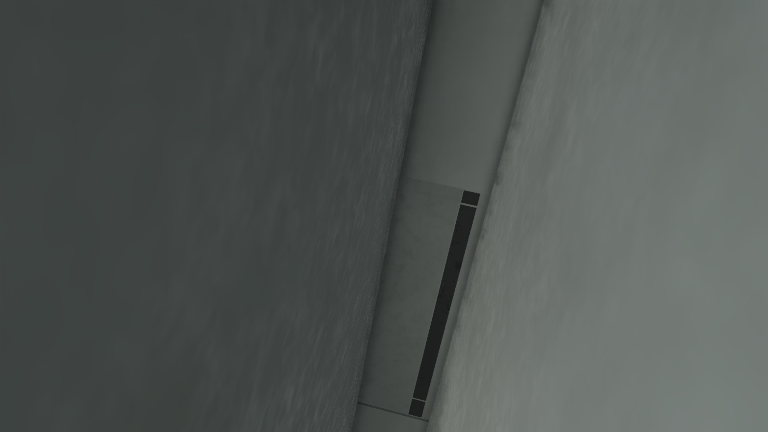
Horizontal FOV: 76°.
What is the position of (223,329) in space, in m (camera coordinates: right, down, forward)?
(-0.119, 0.084, 0.362)

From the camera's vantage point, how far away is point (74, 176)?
0.181 metres

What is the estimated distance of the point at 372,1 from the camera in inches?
24.18

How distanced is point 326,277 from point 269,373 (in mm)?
218

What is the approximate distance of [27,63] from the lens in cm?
15.1

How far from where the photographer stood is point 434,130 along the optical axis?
1.527 meters

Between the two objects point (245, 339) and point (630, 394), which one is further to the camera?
point (245, 339)

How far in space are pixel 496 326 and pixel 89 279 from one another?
2.774ft

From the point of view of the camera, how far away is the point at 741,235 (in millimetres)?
271

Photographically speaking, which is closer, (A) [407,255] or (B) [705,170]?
(B) [705,170]

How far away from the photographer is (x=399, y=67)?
1.004 m

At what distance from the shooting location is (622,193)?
459 millimetres

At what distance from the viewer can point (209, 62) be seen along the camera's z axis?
10.14 inches

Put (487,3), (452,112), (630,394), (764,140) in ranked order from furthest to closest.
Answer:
(452,112) > (487,3) > (630,394) > (764,140)

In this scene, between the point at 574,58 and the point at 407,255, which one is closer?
the point at 574,58

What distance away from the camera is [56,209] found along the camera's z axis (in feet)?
0.576

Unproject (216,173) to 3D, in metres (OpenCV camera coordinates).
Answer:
(-0.101, -0.026, 0.294)

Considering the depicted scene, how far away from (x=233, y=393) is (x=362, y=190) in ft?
1.673

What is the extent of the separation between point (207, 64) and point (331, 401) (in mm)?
1005

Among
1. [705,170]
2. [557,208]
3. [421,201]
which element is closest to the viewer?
[705,170]

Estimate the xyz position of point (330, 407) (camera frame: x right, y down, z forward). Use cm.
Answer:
(-12.4, 44.2, 113.1)

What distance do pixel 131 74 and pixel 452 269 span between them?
1555 mm

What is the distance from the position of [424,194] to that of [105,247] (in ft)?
4.689
